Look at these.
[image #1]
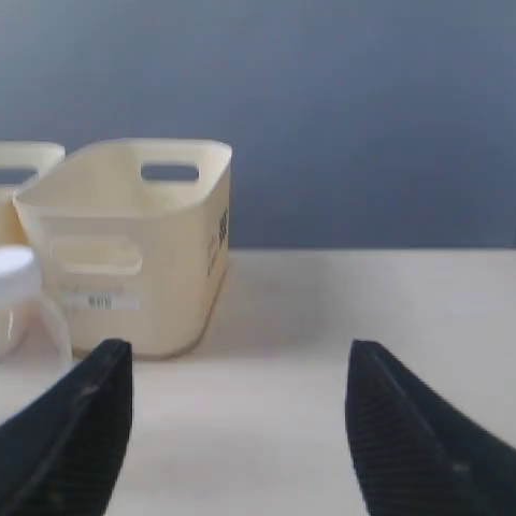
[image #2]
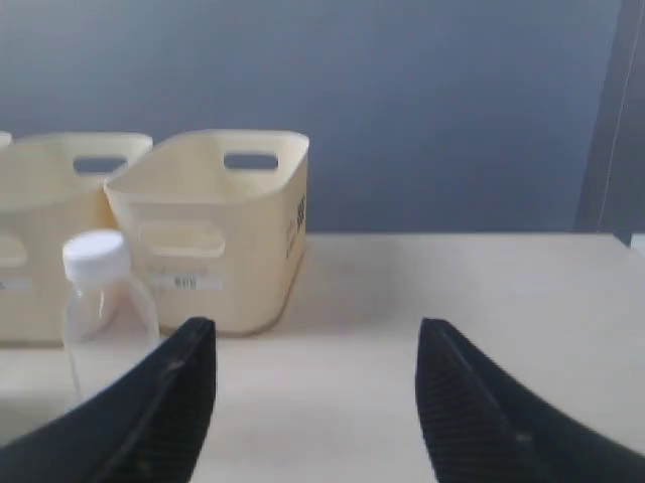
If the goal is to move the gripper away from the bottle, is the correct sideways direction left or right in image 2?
Right
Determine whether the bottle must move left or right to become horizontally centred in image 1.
Right
